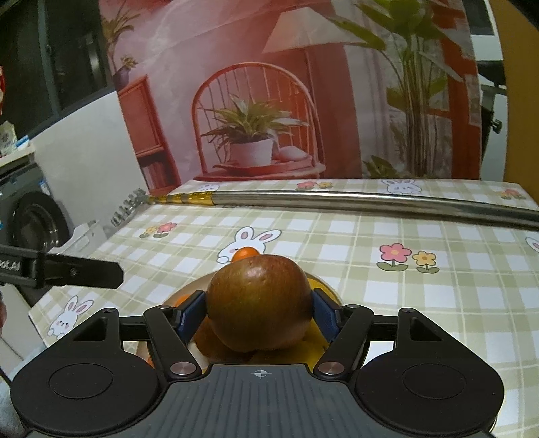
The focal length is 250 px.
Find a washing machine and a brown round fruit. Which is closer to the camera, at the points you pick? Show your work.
Washing machine: at (43, 222), depth ≈ 112.2 cm
Brown round fruit: at (259, 302), depth ≈ 11.4 cm
Compare the depths: 11.4 < 112.2
Closer: brown round fruit
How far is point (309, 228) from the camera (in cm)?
37.7
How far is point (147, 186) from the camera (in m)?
1.01
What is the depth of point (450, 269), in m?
0.23
